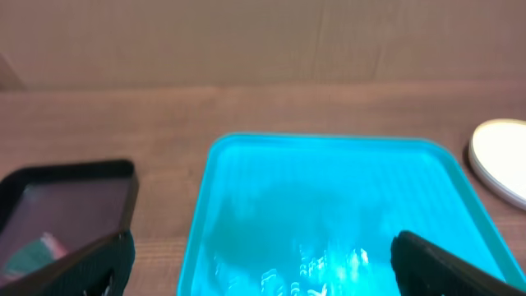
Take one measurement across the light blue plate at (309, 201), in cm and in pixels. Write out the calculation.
True size ≈ 41.2 cm
Opposite edges: (195, 215), (487, 215)
Size in the image = 487 − 195 = 292 px
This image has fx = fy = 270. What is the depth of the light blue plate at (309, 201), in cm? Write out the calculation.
Distance from the camera = focal length × true size ÷ size in the image = 270 × 41.2 ÷ 292 = 38.1 cm
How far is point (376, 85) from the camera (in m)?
0.624
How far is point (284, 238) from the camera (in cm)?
36.2
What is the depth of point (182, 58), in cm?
58.2
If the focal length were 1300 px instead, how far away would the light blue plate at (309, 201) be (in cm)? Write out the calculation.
Distance from the camera = focal length × true size ÷ size in the image = 1300 × 41.2 ÷ 292 = 183.4 cm
